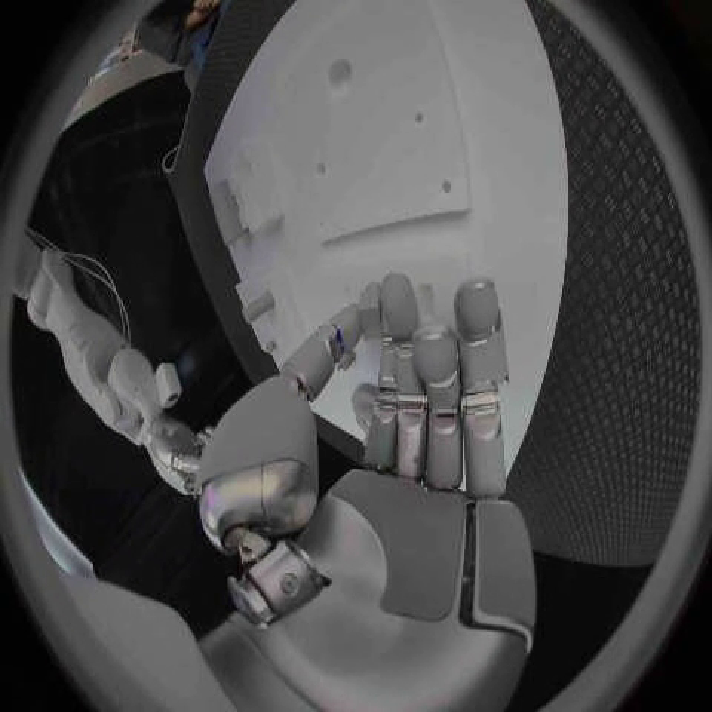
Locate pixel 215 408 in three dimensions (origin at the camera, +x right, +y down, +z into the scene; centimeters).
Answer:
(-116.5, 35.7, 136.3)

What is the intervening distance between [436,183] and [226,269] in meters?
0.37

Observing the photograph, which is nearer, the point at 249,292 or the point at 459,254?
the point at 459,254

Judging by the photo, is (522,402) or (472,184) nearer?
(472,184)

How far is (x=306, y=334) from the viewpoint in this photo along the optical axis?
0.758ft

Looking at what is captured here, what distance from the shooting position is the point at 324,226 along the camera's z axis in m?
0.14

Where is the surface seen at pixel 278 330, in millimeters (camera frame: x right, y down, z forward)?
(-107, -25, 251)

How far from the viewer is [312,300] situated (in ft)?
0.64

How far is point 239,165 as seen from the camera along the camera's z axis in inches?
5.46

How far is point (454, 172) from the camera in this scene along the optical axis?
0.08 metres

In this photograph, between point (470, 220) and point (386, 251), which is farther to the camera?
point (386, 251)

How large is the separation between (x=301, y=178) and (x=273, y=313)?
0.14 meters

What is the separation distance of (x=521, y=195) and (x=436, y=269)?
0.187 feet

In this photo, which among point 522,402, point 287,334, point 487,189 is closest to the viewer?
point 487,189

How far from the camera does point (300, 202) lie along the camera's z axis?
143 mm

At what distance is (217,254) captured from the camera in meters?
0.31

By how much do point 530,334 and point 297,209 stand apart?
186 millimetres

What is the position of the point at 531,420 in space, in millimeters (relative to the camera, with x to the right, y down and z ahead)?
(130, 41, 117)

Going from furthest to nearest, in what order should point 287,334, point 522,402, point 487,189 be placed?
1. point 287,334
2. point 522,402
3. point 487,189

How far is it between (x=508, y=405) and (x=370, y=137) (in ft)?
0.56

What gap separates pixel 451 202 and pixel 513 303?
0.06 meters

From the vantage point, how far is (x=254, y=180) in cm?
13.6

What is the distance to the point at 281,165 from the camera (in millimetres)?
135
